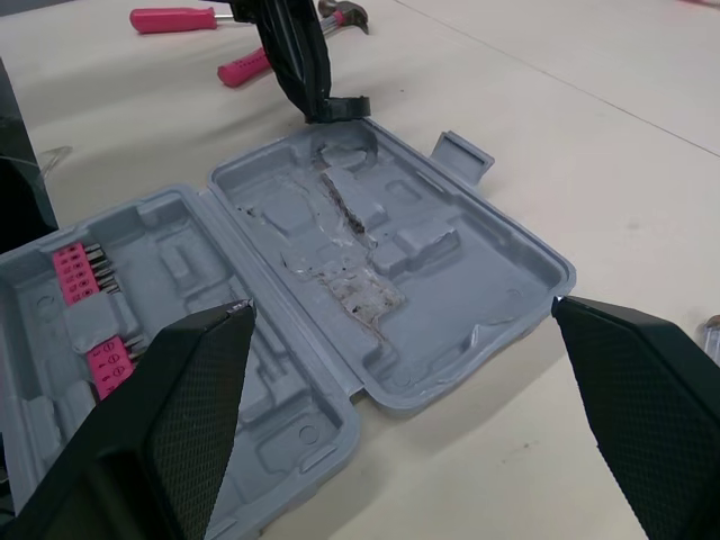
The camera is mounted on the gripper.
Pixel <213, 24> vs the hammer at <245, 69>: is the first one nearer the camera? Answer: no
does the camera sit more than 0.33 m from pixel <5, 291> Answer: no
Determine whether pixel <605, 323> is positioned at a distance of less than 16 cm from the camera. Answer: yes
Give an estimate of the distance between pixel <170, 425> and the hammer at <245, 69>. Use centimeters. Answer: 38.9 cm or so.
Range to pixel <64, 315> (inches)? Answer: Depth: 8.2 in.
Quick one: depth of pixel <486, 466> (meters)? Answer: Roughly 0.177 m from the viewpoint.
